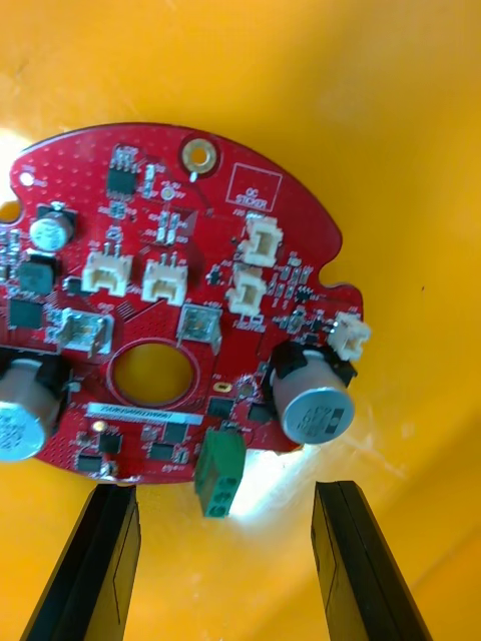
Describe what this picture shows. A red circuit board with capacitors, white connectors and a green terminal block lies on a glossy yellow-orange surface, with two dark gripper fingers at the bottom of the view.
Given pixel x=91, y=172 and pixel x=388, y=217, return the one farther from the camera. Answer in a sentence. Pixel x=388, y=217 is the more distant one.
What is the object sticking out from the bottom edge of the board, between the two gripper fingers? a green terminal block
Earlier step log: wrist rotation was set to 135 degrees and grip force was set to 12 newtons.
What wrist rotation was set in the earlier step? 135 degrees
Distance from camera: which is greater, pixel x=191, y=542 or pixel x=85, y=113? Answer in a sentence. Pixel x=191, y=542 is the farther one.
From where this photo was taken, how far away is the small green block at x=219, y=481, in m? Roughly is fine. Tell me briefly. Looks like 0.09 m.
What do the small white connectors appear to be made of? plastic
